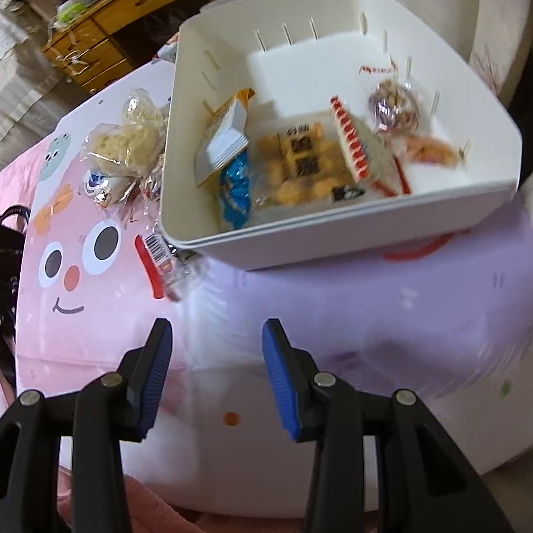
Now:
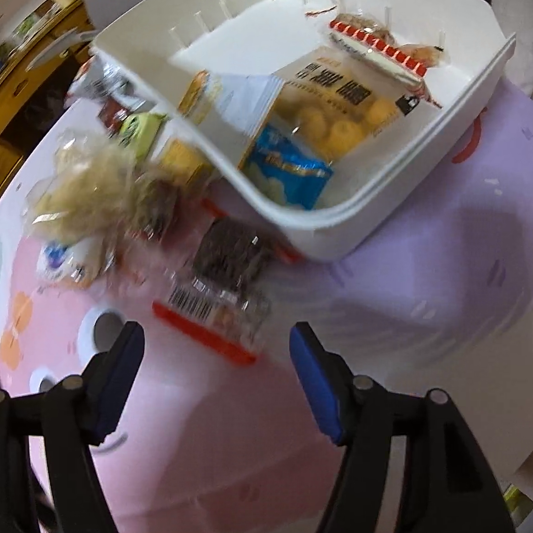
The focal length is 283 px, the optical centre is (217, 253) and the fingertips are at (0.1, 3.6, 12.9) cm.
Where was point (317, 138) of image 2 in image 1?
[271, 186]
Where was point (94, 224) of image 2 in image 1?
[122, 172]
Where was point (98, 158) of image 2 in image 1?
[145, 127]
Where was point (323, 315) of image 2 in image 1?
[215, 298]
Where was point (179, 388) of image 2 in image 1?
[121, 294]
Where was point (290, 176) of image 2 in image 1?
[228, 205]
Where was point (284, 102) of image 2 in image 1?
[269, 147]
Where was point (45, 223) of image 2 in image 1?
[94, 157]
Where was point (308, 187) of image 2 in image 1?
[235, 217]
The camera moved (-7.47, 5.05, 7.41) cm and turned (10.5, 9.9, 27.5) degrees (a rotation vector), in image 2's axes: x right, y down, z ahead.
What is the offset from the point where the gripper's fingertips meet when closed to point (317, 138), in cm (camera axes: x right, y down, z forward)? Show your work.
Same point in image 1: (271, 186)
Lens distortion: too large to triangulate
Depth ≈ 14.6 cm
Right of the camera ≈ 5.7 cm
Down from the camera ≈ -6.6 cm
From the fingertips = (right, down, depth) − fingertips = (5.7, -6.6, 14.6) − (0.1, 3.6, 12.9) = (5.6, -10.2, 1.7) cm
Between the fingers? no
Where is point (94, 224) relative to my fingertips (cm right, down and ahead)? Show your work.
Same point in image 1: (122, 172)
Lens distortion: small
Corrected for the turn = (122, 172) rotated by (-10.5, -9.9, -27.5) degrees = (51, 287)
Shift in y = 287 − 224 = 63 px
Pixels from centre = 287 − 253 = 34 px
Depth = (focal length × move down − pixels from centre × move ahead) ÷ shift = (283 × 5.05 − 34 × 7.41) ÷ 63 = (1429.15 − 251.94) ÷ 63 = 1177.21 ÷ 63 = 18.7 cm
Right of the camera ≈ -8.8 cm
Down from the camera ≈ -2.1 cm
From the fingertips = (right, down, depth) − fingertips = (-8.8, -2.1, 18.7) − (0.1, 3.6, 12.9) = (-8.9, -5.7, 5.8) cm
Between the fingers? no
